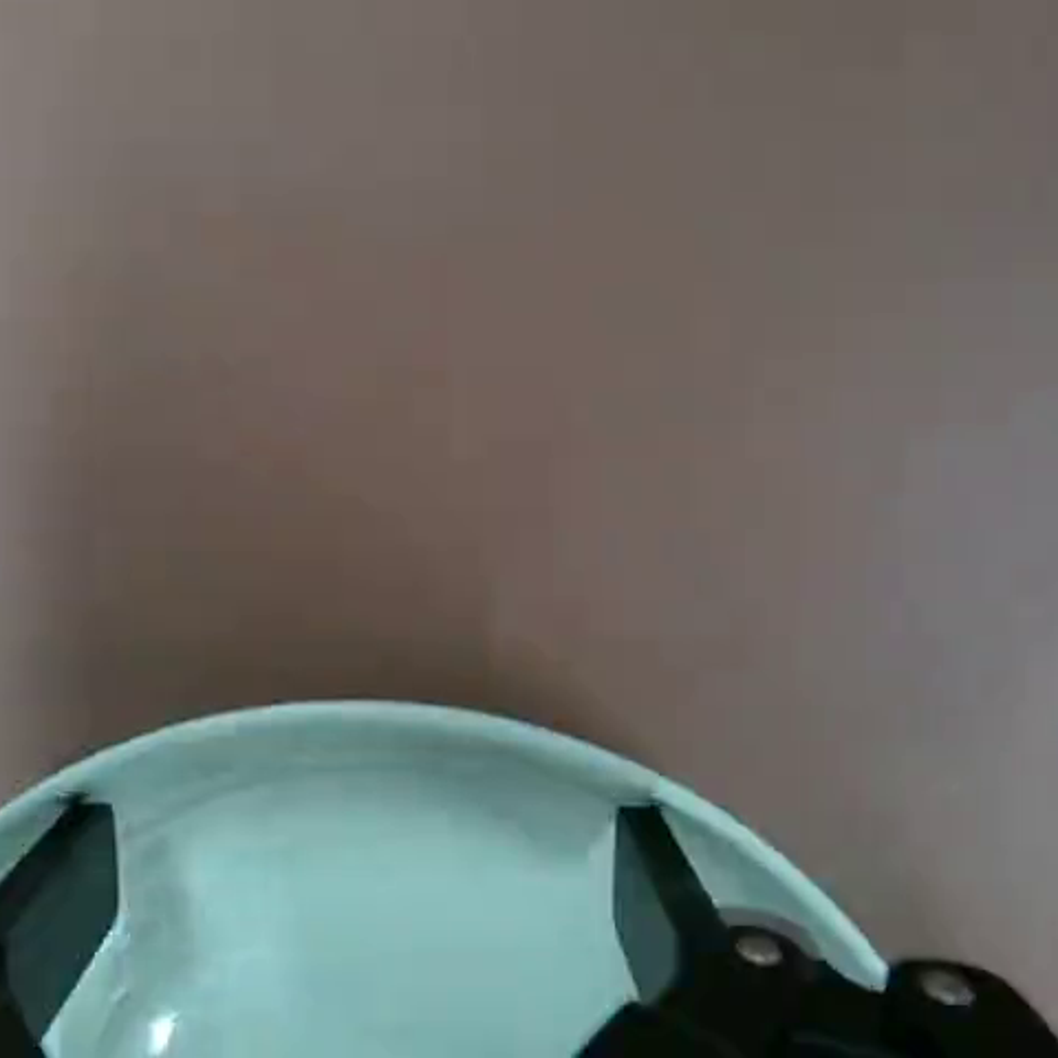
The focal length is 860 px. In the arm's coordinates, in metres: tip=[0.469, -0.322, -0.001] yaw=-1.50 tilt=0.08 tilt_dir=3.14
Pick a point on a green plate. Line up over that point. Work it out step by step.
Green plate: pixel (366, 924)
Going straight down, the gripper lands at: (370, 818)
Gap right in the picture ≈ 0.000 m
Gap up in the picture ≈ -0.021 m
Picture right, in the arm's axes = (cos(yaw), sin(yaw)) = (cos(-1.50), sin(-1.50)) = (0.071, -0.997)
Picture up, in the arm's axes = (-sin(yaw), cos(yaw)) = (0.997, 0.071)
Move = gap right × picture right + gap up × picture up = 0.000 × (0.071, -0.997) + (-0.021) × (0.997, 0.071) = (-0.021, -0.001) m
Target = tip + move = (0.469, -0.322) + (-0.021, -0.001) = (0.448, -0.323) m
Distance to move = √((-0.021)² + (-0.001)²) = 0.021 m
Already lined up (within 0.02 m)? 0.021 ≥ 0.02, so no
